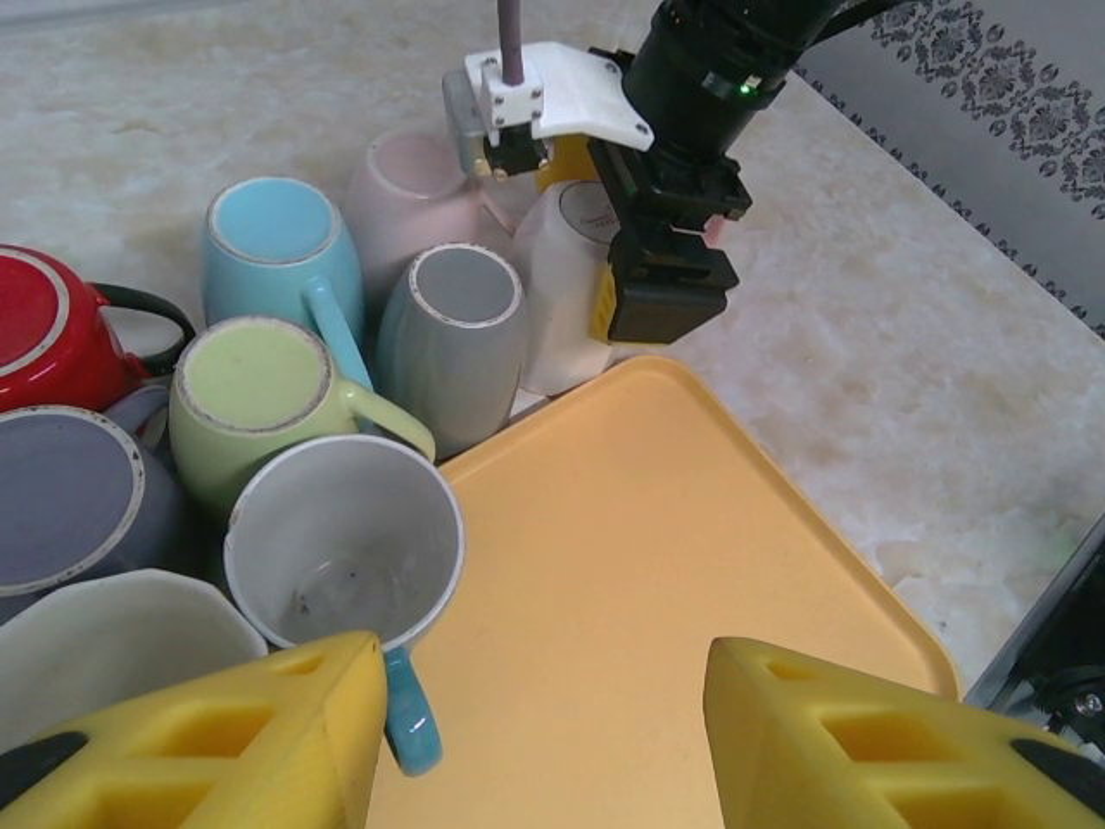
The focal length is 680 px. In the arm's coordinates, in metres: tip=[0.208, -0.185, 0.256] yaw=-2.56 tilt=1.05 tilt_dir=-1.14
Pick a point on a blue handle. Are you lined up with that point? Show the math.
Blue handle: pixel (411, 717)
Going straight down, the gripper lands at: (404, 796)
Error right in the picture ≈ -0.007 m
Error up in the picture ≈ 0.019 m
Picture right, in the arm's axes = (cos(yaw), sin(yaw)) = (cos(-2.56), sin(-2.56)) = (-0.836, -0.549)
Picture up, in the arm's axes = (-sin(yaw), cos(yaw)) = (0.549, -0.836)
Move = error right · picture right + error up · picture up = -0.007 · (-0.836, -0.549) + 0.019 · (0.549, -0.836) = (0.016, -0.012) m
New position = tip + move = (0.208, -0.185) + (0.016, -0.012) = (0.224, -0.197) m
Length of the move = √(0.016² + (-0.012)²) = 0.02000 m
Lined up (within 0.02 m)? 0.02000 ≥ 0.02, so no
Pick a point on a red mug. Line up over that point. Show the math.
Red mug: pixel (44, 337)
Going straight down, the gripper lands at: (404, 796)
Error right in the picture ≈ -0.168 m
Error up in the picture ≈ 0.152 m
Picture right, in the arm's axes = (cos(yaw), sin(yaw)) = (cos(-2.56), sin(-2.56)) = (-0.836, -0.549)
Picture up, in the arm's axes = (-sin(yaw), cos(yaw)) = (0.549, -0.836)
Move = error right · picture right + error up · picture up = -0.168 · (-0.836, -0.549) + 0.152 · (0.549, -0.836) = (0.224, -0.035) m
New position = tip + move = (0.208, -0.185) + (0.224, -0.035) = (0.432, -0.220) m
Length of the move = √(0.224² + (-0.035)²) = 0.227 m
Lined up to begin with (within 0.02 m)? 0.227 ≥ 0.02, so no
